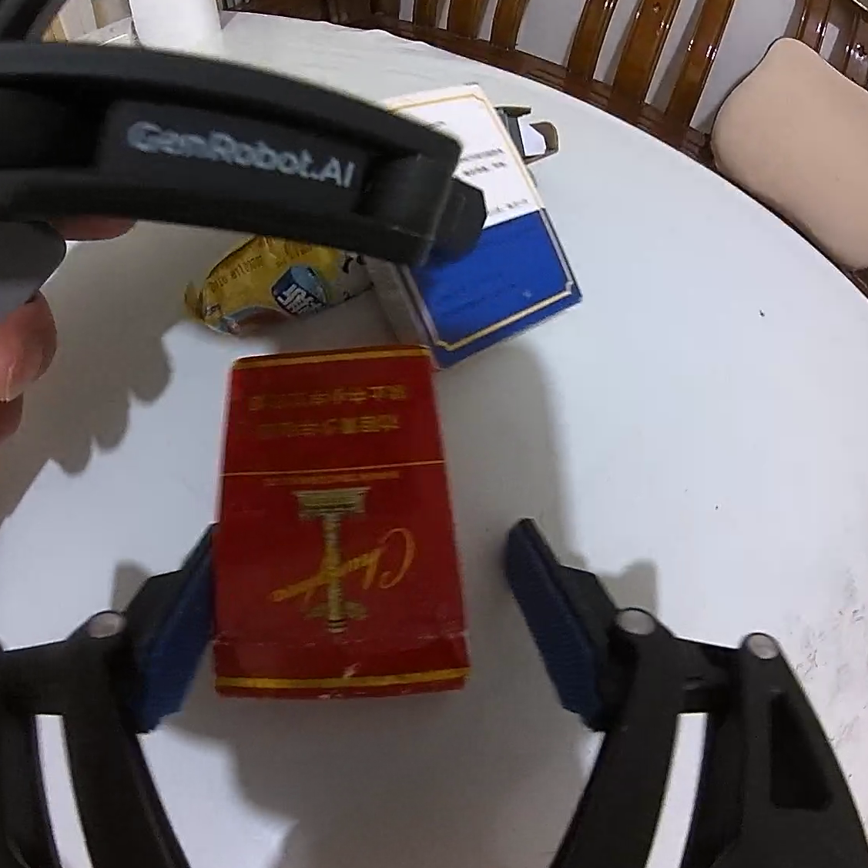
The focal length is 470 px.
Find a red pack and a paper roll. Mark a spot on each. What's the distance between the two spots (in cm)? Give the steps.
Red pack: pixel (336, 564), depth ≈ 9.3 cm
Paper roll: pixel (187, 29), depth ≈ 33.7 cm
Offset in the image plane ≈ 46.2 cm
Depth offset = 33.7 − 9.3 = 24.4 cm
Distance = √(offset in the image plane² + depth offset²) = √(46.2² + 24.4²) = 52.2 cm
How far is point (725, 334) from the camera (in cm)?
15.8
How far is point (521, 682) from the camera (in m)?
0.10
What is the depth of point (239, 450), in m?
0.11
